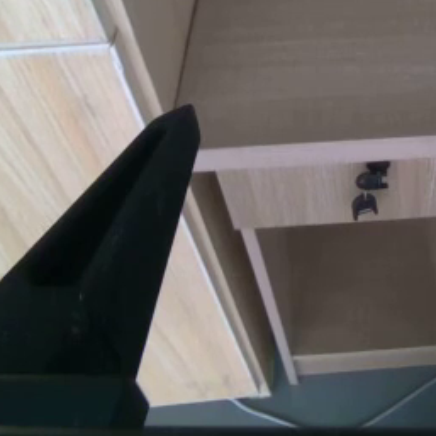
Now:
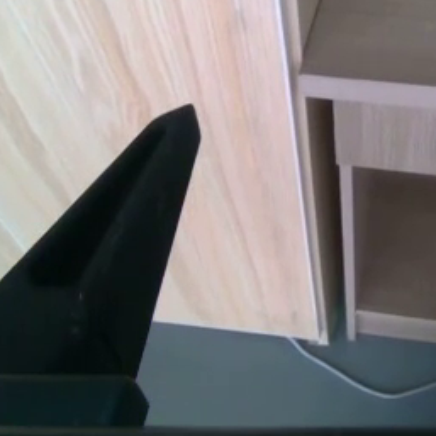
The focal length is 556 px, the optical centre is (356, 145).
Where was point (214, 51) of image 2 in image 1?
[63, 142]
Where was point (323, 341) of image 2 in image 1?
[264, 394]
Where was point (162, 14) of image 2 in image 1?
out of view
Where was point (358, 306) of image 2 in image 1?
[294, 352]
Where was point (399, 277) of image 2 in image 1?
[332, 311]
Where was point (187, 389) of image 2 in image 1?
out of view
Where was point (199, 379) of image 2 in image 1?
out of view
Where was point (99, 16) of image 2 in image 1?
out of view
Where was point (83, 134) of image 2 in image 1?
out of view
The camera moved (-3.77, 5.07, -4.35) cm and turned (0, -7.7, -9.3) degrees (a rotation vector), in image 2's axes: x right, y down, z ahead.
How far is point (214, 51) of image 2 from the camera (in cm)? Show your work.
Same point in image 1: (63, 142)
Lens distortion: small
Without the rotation = (63, 142) rotated by (0, 7.7, 9.3) degrees = (156, 103)
Shift in x = 156 - 214 = -58 px
Pixels from centre = 156 - 356 = -200 px
Depth = (focal length * move right - pixels from centre * move ahead) / shift = (556 * (-3.77) - (-200) * (-4.35)) / (-58) = (-2096.12 - 870) / (-58) = -2966.12 / (-58) = 51.1 cm
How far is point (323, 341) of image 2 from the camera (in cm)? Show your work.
Same point in image 1: (264, 394)
Lens distortion: small
Without the rotation = (264, 394) rotated by (0, 7.7, 9.3) degrees = (301, 378)
Shift in y = 378 - 341 = 37 px
Pixels from centre = 378 - 145 = 233 px
Depth = (focal length * move down - pixels from centre * move ahead) / shift = (556 * 5.07 - 233 * (-4.35)) / 37 = (2818.92 - (-1013.55)) / 37 = 3832.47 / 37 = 103.6 cm
